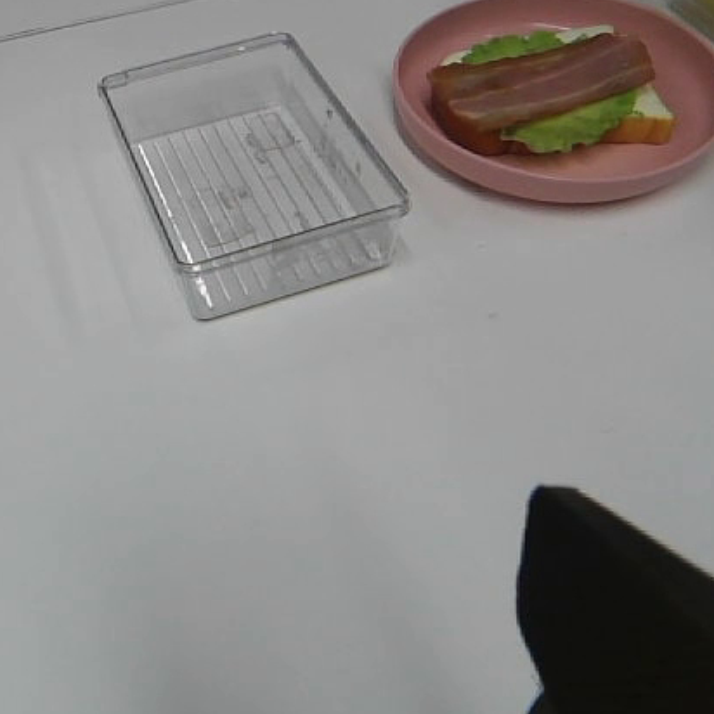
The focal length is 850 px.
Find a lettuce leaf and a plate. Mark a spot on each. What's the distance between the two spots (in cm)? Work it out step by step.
Lettuce leaf: pixel (510, 44), depth: about 58.4 cm
Plate: pixel (695, 87), depth: about 55.8 cm
Offset in the image plane: about 11.7 cm
Depth offset = 58.4 - 55.8 = 2.6 cm
Total distance = sqrt(offset in the image plane^2 + depth offset^2) = sqrt(11.7^2 + 2.6^2) = 12.0 cm
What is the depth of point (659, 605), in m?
0.087
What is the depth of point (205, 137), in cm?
58.5
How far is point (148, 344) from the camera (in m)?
0.467
